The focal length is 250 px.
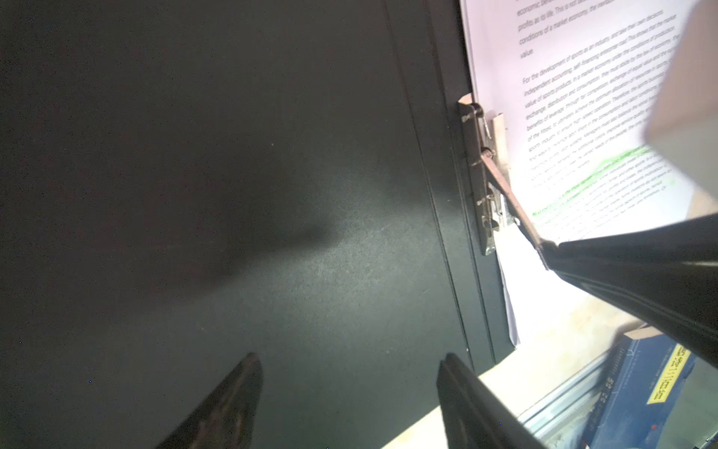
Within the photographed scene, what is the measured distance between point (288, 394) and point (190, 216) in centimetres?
11.3

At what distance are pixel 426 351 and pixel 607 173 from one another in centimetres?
19.0

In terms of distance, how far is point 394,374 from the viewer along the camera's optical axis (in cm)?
17.9

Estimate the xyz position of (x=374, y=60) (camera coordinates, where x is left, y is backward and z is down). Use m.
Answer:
(-0.012, -0.117, -0.072)

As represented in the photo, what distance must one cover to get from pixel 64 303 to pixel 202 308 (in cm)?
5.0

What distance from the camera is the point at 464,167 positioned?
0.495ft

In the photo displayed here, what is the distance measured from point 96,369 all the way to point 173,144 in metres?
0.102

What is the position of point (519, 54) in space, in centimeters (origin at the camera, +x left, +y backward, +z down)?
(-9.5, -14.0, -8.9)

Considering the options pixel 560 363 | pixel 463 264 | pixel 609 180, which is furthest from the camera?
pixel 560 363

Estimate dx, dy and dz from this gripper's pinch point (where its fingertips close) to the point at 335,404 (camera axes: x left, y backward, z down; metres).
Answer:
(0.008, -0.074, 0.062)

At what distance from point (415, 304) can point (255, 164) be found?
12.6 centimetres

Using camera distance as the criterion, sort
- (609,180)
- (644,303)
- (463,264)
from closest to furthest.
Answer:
(644,303) → (463,264) → (609,180)

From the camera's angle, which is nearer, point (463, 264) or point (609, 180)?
point (463, 264)

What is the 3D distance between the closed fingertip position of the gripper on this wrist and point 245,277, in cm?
6.5

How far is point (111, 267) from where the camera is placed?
0.105 m

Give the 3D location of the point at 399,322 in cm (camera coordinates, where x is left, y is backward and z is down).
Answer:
(-3.4, -16.7, 6.1)

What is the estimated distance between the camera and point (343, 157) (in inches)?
4.92

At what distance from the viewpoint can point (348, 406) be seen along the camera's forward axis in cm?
17.2

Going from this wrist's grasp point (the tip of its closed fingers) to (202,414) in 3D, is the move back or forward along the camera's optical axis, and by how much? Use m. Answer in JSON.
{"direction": "back", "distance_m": 0.028}

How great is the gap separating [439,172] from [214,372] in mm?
161

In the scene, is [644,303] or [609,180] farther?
[609,180]

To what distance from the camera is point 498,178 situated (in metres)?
0.141

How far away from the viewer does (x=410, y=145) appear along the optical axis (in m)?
0.135

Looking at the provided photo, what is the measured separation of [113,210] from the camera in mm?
100

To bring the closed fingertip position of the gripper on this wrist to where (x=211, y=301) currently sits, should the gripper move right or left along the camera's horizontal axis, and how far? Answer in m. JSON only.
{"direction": "left", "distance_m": 0.066}

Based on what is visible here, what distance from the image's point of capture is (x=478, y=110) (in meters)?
0.136

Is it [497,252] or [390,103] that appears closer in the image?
[390,103]
